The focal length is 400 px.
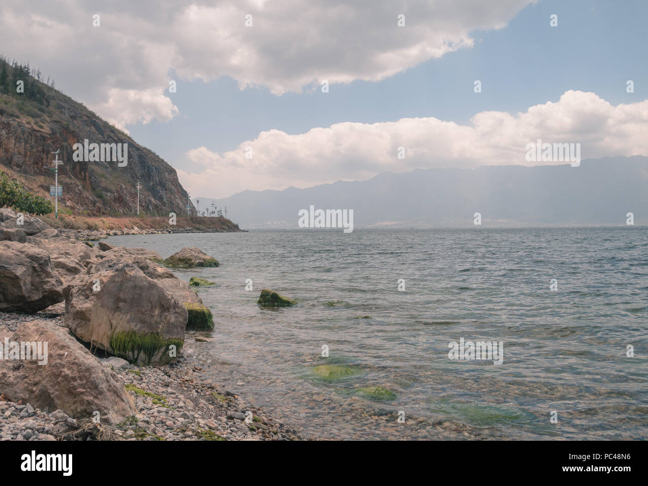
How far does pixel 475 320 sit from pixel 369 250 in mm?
50456

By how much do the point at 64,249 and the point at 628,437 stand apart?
23334 millimetres

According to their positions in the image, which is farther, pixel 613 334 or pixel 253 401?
pixel 613 334

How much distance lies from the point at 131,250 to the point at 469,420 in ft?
85.8

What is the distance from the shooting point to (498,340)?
1309 centimetres

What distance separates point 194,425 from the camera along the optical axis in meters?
6.32

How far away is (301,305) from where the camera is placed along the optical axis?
20.0 m

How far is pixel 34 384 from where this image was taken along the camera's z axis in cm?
571

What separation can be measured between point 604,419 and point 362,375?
5092 millimetres

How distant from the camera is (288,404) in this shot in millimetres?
8549

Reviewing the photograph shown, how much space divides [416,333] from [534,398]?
581cm

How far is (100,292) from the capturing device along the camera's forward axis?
10072 millimetres

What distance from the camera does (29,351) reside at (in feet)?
20.4

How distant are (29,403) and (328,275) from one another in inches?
1076

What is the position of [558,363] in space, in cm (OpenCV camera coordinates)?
(633, 326, 1083)

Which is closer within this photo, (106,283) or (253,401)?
(253,401)

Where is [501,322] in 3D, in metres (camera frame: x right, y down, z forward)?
(6.95, 3.09, 15.70)

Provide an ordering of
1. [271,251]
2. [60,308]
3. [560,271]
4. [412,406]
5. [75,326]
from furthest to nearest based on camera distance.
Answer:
[271,251] > [560,271] > [60,308] > [75,326] > [412,406]

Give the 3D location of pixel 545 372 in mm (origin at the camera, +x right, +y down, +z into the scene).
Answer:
(5612, 3278, 10177)

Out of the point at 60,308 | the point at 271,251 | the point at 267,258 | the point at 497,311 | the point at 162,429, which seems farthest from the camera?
the point at 271,251

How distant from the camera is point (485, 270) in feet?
112

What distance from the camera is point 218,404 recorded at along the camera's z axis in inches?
317
